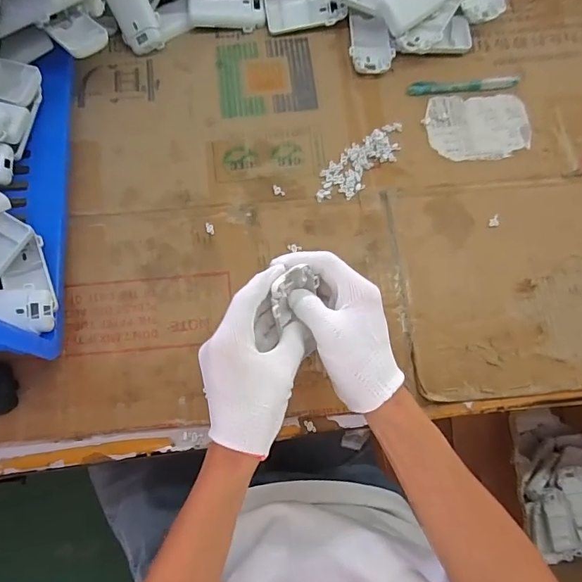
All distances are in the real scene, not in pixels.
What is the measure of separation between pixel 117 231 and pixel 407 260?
31.6 cm

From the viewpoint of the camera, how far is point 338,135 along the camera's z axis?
520 mm

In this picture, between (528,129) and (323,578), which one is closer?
(323,578)

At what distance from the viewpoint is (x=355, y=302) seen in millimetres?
351

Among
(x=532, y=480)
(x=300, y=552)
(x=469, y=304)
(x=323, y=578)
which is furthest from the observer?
(x=532, y=480)

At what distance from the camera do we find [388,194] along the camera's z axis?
1.649ft

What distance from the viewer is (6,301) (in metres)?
0.375

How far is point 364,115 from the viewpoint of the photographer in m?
0.532

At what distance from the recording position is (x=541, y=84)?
56.5 cm

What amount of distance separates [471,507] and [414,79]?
461 mm

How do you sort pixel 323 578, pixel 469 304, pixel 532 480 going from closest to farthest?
pixel 323 578, pixel 469 304, pixel 532 480

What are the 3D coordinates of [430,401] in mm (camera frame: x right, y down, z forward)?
(138, 113, 451)

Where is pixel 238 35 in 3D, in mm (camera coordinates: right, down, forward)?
(-67, -305, 545)

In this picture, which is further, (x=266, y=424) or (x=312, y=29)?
(x=312, y=29)

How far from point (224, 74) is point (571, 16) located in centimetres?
42.4

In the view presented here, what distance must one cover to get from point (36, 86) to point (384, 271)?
418 millimetres

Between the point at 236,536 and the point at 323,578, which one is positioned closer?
the point at 323,578

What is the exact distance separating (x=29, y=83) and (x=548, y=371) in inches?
24.13

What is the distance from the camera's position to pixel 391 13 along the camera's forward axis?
517 millimetres

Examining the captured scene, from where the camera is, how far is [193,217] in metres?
0.476

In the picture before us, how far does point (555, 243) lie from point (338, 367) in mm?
313

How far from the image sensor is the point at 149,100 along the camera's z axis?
0.510 metres

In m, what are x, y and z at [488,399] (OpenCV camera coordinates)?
(0.198, 0.113, 0.462)
